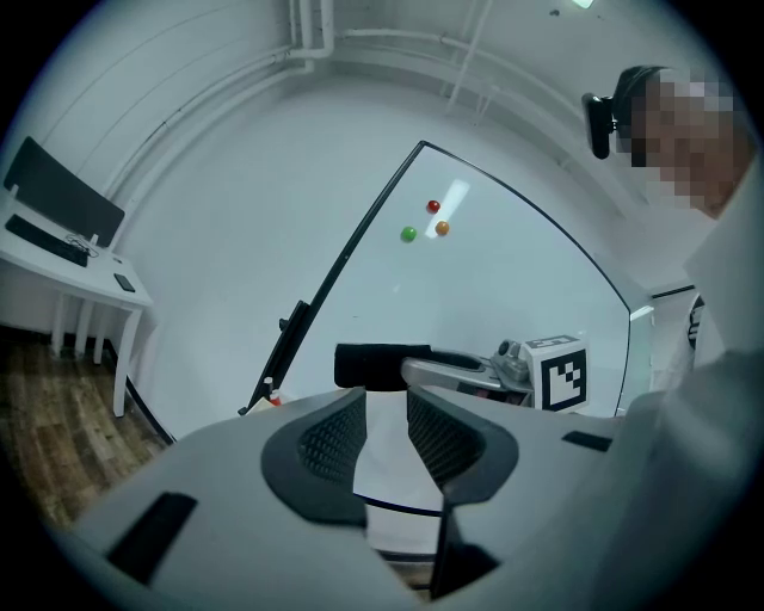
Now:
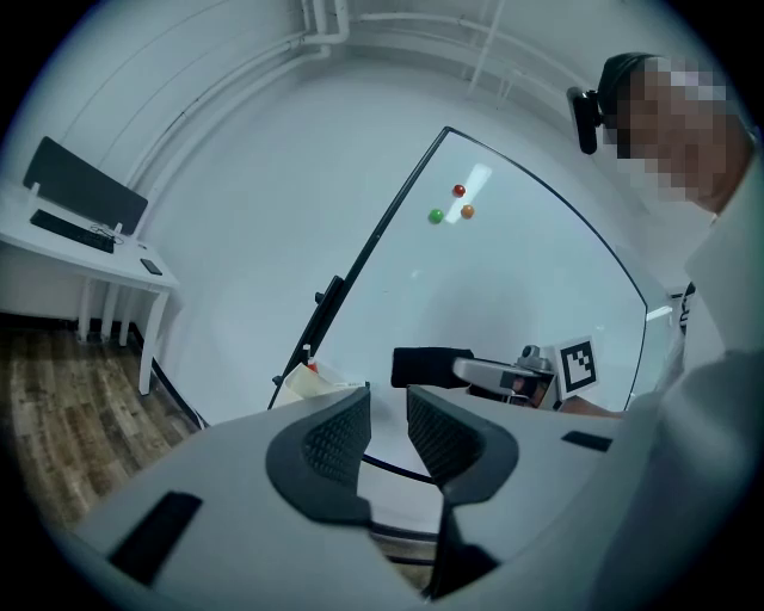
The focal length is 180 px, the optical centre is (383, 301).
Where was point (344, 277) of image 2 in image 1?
[310, 301]
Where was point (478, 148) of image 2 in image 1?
[454, 162]
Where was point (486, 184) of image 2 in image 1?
[463, 200]
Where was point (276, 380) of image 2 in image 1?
[241, 411]
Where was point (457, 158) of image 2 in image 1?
[433, 172]
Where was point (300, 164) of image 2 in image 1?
[270, 179]
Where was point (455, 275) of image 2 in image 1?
[430, 296]
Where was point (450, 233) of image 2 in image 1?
[424, 250]
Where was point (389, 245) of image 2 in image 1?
[359, 265]
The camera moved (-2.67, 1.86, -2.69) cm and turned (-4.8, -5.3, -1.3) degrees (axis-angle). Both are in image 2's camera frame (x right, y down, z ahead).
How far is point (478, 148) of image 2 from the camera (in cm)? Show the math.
In image 1: (454, 162)
Lens distortion: too large to triangulate
Depth: about 40.1 cm
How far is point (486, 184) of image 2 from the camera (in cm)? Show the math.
In image 1: (463, 200)
Lens distortion: too large to triangulate
Depth: about 38.6 cm
